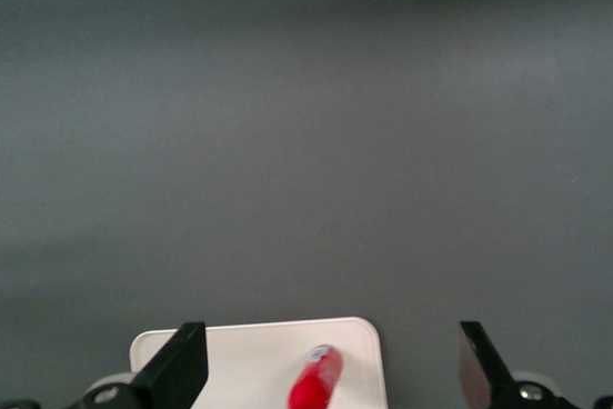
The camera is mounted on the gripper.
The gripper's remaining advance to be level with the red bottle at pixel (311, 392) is 30.7 centimetres.
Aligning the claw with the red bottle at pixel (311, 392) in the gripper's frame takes 4.2 centimetres left and 22.9 centimetres down.
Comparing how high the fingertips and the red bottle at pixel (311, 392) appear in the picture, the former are higher.
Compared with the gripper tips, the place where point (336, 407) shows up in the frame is lower.
